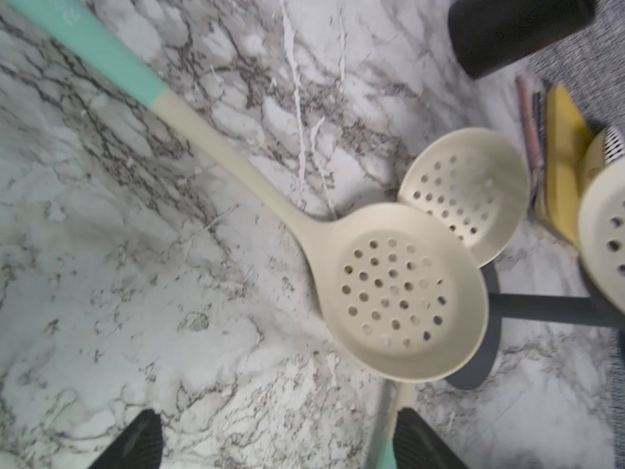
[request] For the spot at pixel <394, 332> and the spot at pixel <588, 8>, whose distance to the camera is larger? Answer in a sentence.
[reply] The spot at pixel <588, 8>, it's more distant.
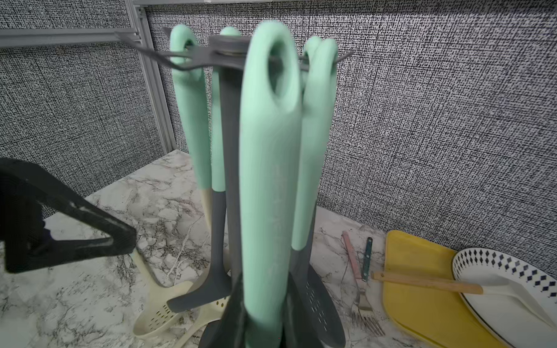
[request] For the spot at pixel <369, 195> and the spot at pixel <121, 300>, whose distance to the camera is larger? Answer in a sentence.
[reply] The spot at pixel <369, 195>, it's more distant.
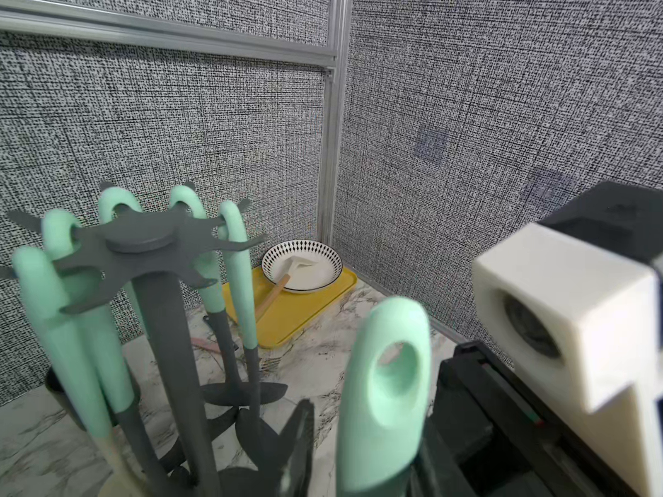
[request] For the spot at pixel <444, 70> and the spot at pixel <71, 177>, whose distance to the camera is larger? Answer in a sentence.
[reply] The spot at pixel <444, 70>, it's more distant.
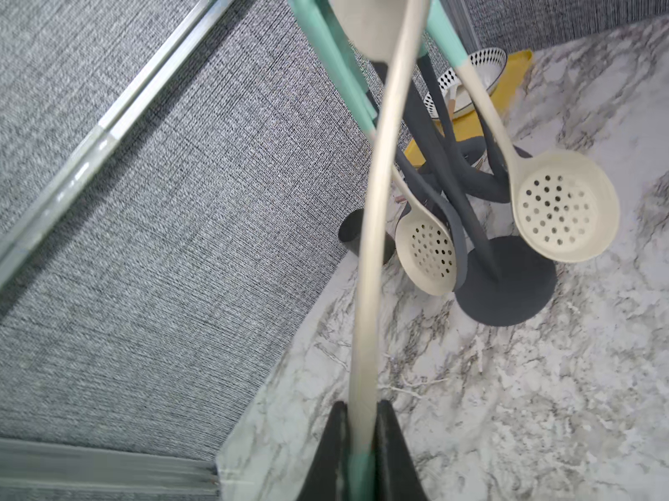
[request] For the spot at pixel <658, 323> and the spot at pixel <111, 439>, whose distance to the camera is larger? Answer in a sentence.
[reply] The spot at pixel <111, 439>, it's more distant.
